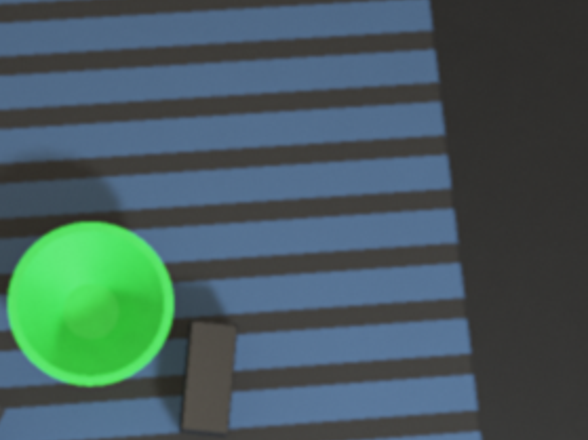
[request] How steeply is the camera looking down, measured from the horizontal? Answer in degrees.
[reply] 75
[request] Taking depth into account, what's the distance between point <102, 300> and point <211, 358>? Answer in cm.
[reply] 7.2
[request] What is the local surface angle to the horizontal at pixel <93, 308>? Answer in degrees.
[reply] 0
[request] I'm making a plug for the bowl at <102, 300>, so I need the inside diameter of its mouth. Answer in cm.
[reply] 8.0
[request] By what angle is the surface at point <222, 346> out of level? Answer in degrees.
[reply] 0
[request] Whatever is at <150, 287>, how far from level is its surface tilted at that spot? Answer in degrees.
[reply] 49
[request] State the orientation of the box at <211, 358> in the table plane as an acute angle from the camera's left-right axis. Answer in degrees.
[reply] 85
